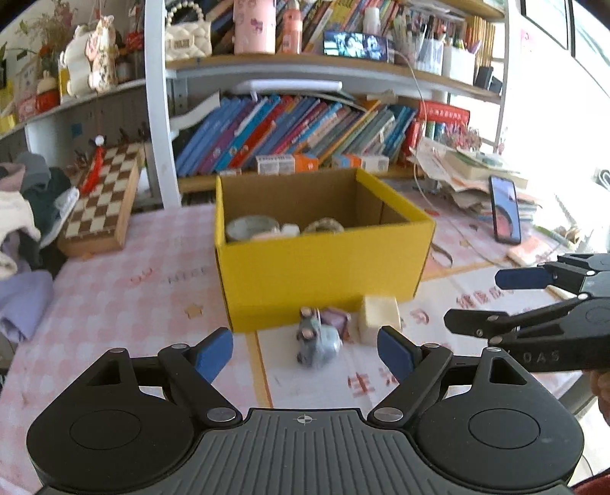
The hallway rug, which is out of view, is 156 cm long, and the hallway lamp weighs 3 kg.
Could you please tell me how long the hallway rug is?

The hallway rug is 156 cm long.

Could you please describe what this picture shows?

A black gripper reaches over a cluttered desk with a pink checked covering, where an open yellow box holding a few items sits in front of shelves full of books, with another robotic gripper visible on the right.

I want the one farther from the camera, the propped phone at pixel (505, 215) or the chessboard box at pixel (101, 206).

propped phone

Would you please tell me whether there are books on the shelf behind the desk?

Yes, there are many books on the shelf.

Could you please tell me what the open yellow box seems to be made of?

Cardboard.

